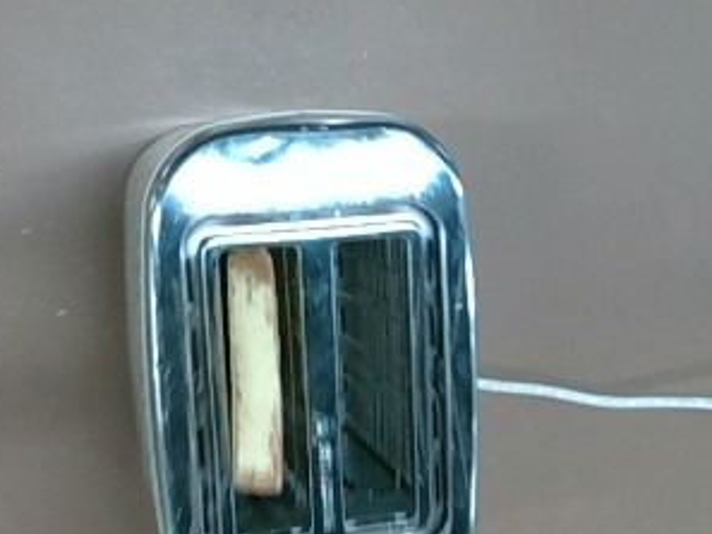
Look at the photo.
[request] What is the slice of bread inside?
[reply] The slice of bread is inside the left slot of the toaster.
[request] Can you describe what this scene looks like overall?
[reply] A shiny metal toaster with two slots is seen from above on a plain brownish-grey surface. A slice of bread sits in one of the slots, and a pale cord runs off to the right.
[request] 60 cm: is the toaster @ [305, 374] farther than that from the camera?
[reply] no
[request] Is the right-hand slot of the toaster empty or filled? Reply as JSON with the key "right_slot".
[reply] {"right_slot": "empty"}
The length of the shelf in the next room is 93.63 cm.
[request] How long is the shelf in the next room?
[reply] The shelf in the next room is 93.63 cm long.
